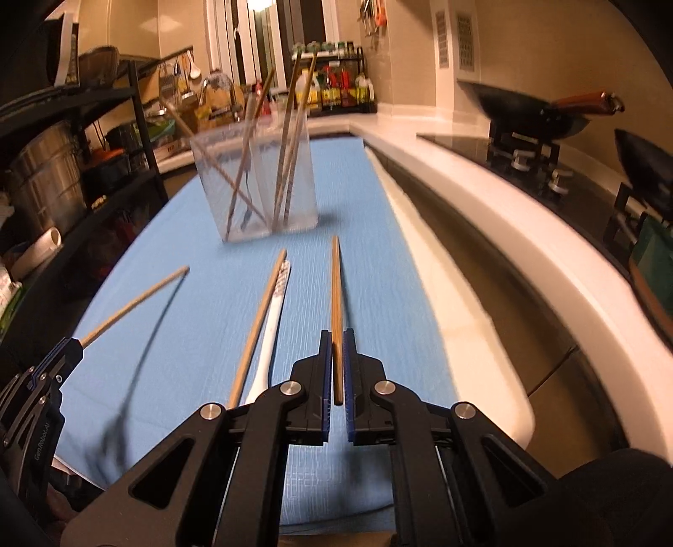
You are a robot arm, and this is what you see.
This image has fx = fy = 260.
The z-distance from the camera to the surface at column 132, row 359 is 19.1 cm.
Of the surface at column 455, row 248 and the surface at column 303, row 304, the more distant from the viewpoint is the surface at column 455, row 248.
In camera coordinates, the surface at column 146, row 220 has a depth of 89.2 cm.
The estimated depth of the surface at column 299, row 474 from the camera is 12.2 cm.
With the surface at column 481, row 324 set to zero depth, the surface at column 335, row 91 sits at 90.5 cm.
